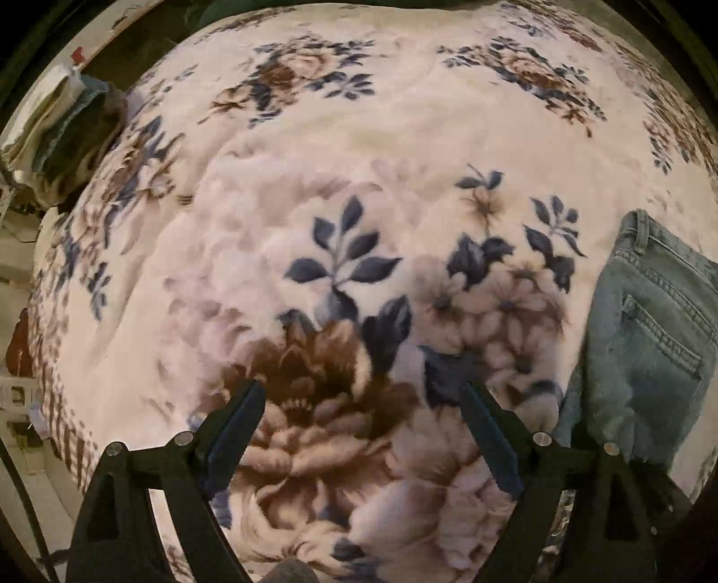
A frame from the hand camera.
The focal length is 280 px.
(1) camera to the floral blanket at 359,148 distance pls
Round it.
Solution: 0.20 metres
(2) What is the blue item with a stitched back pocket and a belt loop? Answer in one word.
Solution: Jeans
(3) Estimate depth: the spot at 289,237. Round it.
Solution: 0.19 metres
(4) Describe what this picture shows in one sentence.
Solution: Two dark gripper fingers reach over a cream blanket printed with brown and pink flowers and dark blue leaves, with folded blue jeans on the right and a stack of folded cloth at the upper left.
